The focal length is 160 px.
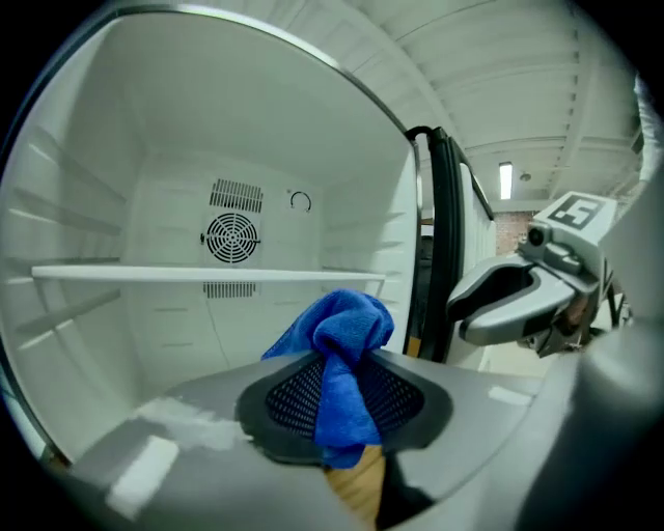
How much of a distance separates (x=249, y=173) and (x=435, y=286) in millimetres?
346

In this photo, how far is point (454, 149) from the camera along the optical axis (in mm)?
157

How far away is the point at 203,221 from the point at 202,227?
1.0cm

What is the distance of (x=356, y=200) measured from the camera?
25.9 centimetres

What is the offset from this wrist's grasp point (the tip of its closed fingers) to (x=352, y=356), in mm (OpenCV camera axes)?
(1, 2, -17)

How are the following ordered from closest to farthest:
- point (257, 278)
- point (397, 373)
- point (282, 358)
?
point (397, 373)
point (282, 358)
point (257, 278)

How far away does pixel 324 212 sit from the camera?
0.326 m

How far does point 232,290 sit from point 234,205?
146 millimetres

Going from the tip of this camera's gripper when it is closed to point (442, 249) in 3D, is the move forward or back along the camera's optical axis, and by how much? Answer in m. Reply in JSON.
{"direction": "forward", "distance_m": 0.062}

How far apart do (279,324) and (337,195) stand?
285 mm

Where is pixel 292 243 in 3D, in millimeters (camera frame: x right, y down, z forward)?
(-89, -54, 298)

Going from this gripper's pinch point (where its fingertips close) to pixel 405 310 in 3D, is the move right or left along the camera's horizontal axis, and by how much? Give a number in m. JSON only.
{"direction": "right", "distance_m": 0.083}

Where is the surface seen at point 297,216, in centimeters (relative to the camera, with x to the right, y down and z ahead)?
(-8.1, -11.0, 30.1)

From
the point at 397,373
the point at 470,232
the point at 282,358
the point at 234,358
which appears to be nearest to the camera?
the point at 397,373

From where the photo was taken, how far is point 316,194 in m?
0.323

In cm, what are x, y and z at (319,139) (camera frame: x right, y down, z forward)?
(-2.7, -18.9, 18.7)

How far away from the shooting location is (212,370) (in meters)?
0.213

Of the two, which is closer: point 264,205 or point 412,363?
point 412,363

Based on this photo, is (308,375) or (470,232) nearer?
(308,375)

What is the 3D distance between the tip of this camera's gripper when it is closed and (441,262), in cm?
15.0

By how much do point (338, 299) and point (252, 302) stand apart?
0.739ft

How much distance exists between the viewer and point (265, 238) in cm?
26.4

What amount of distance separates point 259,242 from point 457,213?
30.1 centimetres

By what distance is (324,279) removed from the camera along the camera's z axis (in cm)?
15.0

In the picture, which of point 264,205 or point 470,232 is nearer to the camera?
point 470,232

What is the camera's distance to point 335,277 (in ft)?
0.521

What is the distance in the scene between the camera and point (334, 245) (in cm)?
30.1
